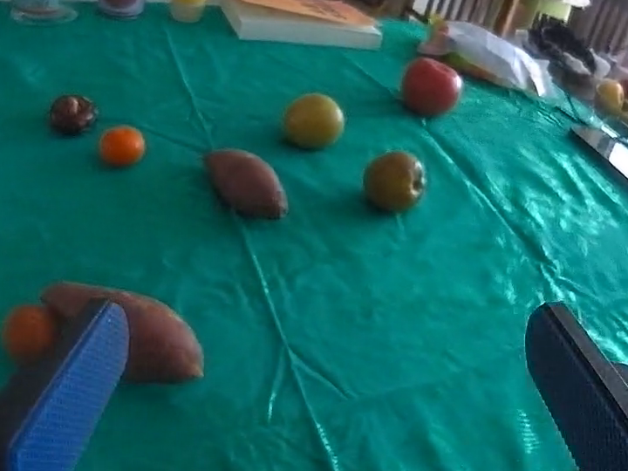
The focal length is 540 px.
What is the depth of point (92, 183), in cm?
36.9
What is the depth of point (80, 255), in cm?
31.0
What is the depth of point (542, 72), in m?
0.797
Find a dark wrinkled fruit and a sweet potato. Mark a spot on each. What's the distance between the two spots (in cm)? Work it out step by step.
Dark wrinkled fruit: at (70, 112), depth ~ 40.4 cm
Sweet potato: at (244, 183), depth ~ 37.0 cm
Gap across the image ~ 16.1 cm
Depth gap = 40.4 - 37.0 = 3.4 cm
Straight-line distance = sqrt(gap across the image**2 + depth gap**2) = sqrt(16.1**2 + 3.4**2) = 16.5 cm
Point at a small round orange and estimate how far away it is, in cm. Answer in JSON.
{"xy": [31, 329], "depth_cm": 22.9}
